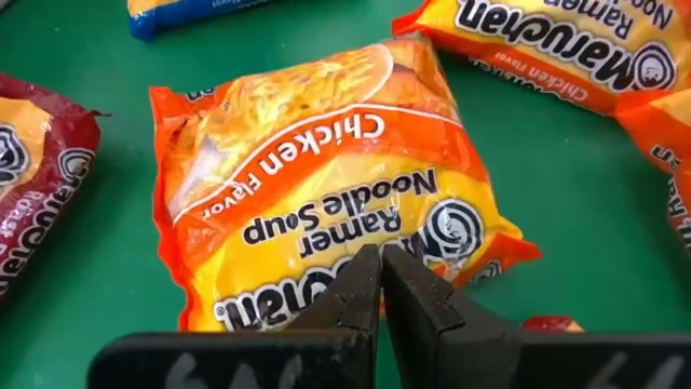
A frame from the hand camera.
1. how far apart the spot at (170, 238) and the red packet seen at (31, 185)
around 6.5 centimeters
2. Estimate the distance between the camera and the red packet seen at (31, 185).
around 13.5 centimeters
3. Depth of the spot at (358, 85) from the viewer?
around 12.7 centimeters
